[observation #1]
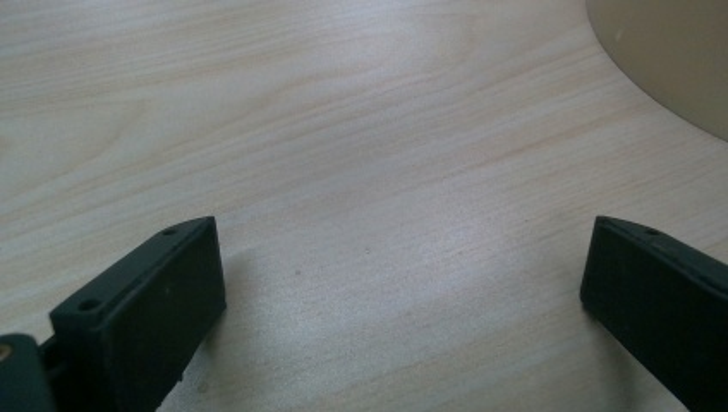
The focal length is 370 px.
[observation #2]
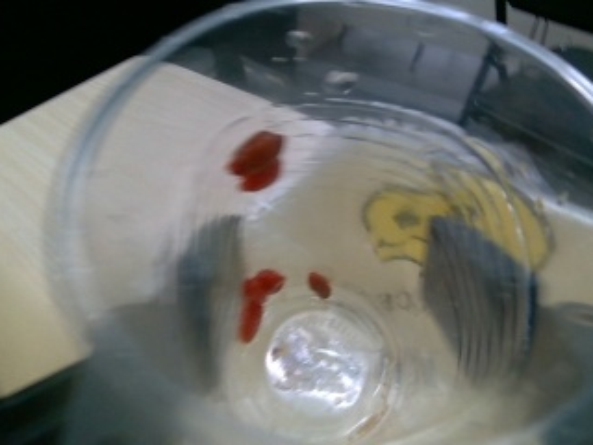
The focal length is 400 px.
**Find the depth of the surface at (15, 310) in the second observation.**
324 millimeters.

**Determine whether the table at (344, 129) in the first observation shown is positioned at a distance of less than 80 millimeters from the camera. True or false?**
False.

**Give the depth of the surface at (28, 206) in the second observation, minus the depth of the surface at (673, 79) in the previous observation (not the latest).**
276 millimeters.

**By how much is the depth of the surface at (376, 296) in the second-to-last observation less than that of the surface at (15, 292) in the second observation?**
232 millimeters.

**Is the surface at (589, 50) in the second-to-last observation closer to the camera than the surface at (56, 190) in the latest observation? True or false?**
True.

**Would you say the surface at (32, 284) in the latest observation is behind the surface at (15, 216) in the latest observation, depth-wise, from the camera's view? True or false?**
False.

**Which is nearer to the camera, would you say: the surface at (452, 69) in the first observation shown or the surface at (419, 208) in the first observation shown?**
The surface at (419, 208) in the first observation shown.

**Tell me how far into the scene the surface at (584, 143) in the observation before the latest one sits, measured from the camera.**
127 millimeters.

